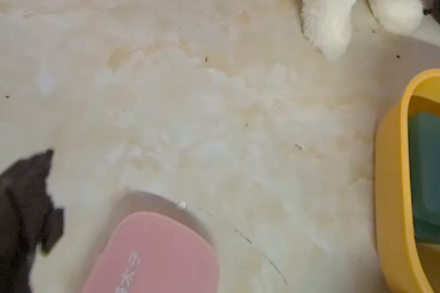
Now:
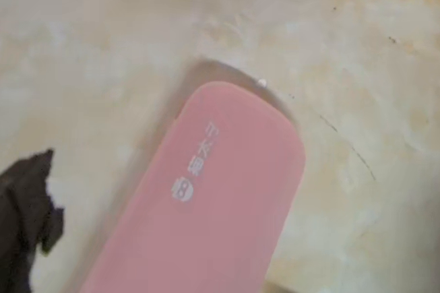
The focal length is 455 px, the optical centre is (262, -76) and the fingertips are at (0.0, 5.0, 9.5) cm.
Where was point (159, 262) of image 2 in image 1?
out of view
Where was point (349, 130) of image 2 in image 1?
[261, 239]
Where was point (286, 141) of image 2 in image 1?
[202, 259]
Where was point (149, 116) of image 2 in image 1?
[77, 254]
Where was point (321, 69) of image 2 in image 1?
[235, 184]
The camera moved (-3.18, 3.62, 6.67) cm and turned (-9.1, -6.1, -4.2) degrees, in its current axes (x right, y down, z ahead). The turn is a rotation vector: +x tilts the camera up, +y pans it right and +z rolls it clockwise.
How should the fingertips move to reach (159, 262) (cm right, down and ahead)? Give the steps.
In image 1: out of view, so can't triangulate
Estimated depth: about 22.6 cm
Right of the camera: about -5.1 cm
Down from the camera: about 15.8 cm
From the fingertips = (right, down, depth) - fingertips = (-5.1, 15.8, 22.6) - (0.0, 5.0, 9.5) = (-5.1, 10.8, 13.1) cm
Is that point where the fingertips would close? no
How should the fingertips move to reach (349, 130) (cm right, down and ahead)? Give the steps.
In image 1: (261, 239)
Lens distortion: small
With the camera's turn undone = (261, 239) rotated by (9.1, 6.1, 4.2) degrees = (289, 144)
Shift in x = 289 - 349 = -60 px
Pixels from centre = 289 - 262 = 27 px
Depth = (focal length * move right - pixels from centre * move ahead) / shift = (455 * (-3.18) - 27 * 6.67) / (-60) = (-1446.9 - 180.09) / (-60) = -1626.99 / (-60) = 27.1 cm
Right of the camera: about 5.2 cm
Down from the camera: about 11.6 cm
From the fingertips = (right, down, depth) - fingertips = (5.2, 11.6, 27.1) - (0.0, 5.0, 9.5) = (5.2, 6.6, 17.6) cm
Is that point where the fingertips would close? no
